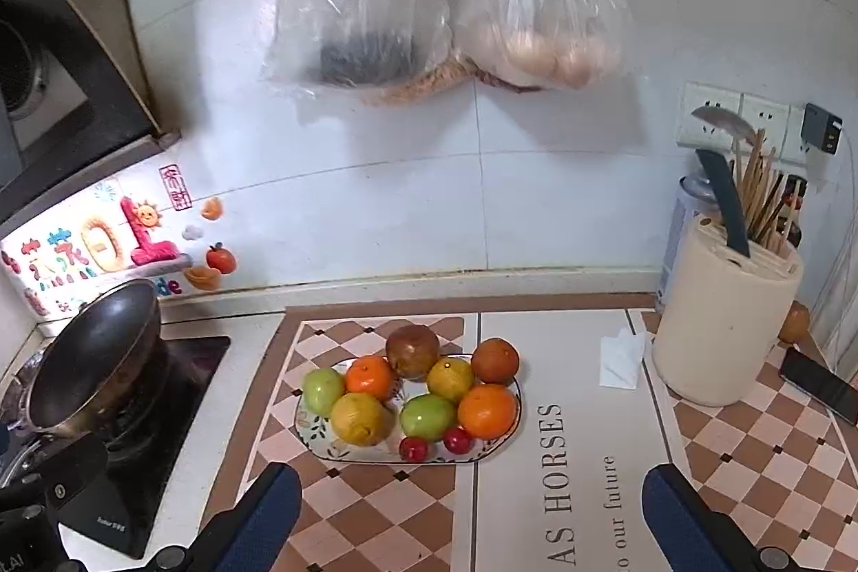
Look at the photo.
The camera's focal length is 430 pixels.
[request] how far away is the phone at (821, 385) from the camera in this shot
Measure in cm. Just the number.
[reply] 47.9
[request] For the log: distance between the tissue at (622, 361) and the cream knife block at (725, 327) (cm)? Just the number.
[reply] 15.6
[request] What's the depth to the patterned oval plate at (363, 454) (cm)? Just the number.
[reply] 47.8
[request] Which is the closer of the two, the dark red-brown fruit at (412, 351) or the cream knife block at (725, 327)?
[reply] cream knife block
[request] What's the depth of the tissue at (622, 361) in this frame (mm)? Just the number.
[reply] 538
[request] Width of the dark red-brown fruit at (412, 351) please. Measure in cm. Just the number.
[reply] 6.5
